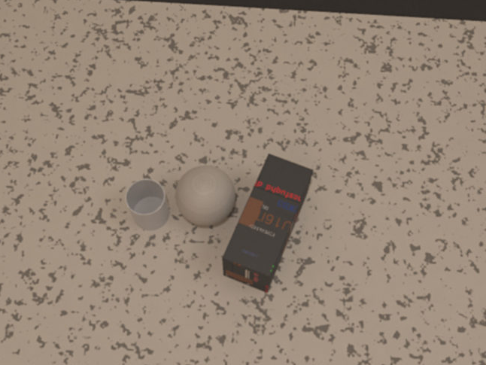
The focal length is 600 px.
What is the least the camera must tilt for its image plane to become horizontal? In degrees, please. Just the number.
25
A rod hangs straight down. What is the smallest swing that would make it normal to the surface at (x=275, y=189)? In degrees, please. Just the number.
0
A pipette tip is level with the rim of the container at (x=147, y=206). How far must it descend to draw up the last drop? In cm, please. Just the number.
4.6
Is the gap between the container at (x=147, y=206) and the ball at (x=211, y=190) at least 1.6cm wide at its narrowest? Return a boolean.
False
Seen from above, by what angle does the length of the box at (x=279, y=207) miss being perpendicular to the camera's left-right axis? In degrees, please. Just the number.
21
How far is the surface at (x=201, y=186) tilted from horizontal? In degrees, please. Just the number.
8
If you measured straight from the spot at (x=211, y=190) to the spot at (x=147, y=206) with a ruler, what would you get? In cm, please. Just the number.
9.8
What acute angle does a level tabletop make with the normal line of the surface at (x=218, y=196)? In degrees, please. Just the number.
52
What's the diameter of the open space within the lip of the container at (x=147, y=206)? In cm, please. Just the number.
4.0
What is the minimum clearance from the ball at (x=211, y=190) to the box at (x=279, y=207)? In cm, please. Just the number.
1.7
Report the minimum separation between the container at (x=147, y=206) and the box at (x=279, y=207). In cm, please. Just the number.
8.4
